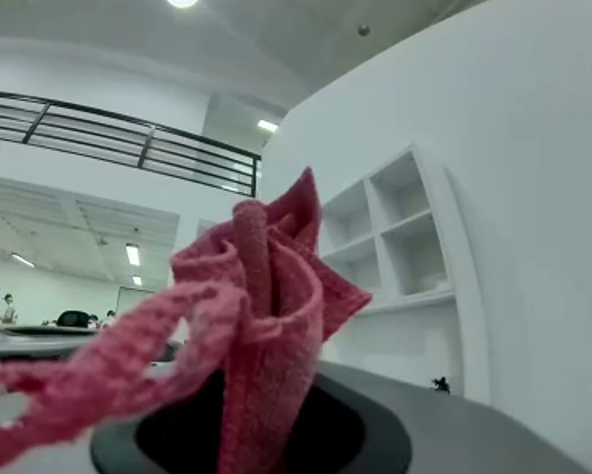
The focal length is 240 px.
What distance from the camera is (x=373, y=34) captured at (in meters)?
3.409

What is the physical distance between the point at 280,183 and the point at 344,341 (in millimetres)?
1809

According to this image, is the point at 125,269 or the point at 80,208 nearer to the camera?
the point at 80,208

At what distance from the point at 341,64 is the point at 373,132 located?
338.6 cm

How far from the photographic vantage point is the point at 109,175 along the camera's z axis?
6.877 ft

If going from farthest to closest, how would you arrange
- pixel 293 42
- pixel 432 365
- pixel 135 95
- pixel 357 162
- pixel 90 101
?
pixel 293 42, pixel 135 95, pixel 90 101, pixel 357 162, pixel 432 365

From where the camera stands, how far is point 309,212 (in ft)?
0.384

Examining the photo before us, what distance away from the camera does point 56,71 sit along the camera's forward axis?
2303mm

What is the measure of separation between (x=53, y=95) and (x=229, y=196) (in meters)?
3.208

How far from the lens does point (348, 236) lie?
4.995 feet

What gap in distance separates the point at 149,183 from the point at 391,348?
2639 millimetres

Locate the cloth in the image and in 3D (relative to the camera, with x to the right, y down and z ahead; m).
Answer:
[253,346], at (-0.011, 0.030, 0.062)

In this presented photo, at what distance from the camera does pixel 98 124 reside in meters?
2.278

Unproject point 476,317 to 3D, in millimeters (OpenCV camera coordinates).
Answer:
(642, 279, 756)

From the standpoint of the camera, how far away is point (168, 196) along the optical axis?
238.8 centimetres

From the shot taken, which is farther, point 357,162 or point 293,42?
point 293,42

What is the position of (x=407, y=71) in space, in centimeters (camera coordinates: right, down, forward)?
(72.5, -102.8, 132.1)

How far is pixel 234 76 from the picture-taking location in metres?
3.669
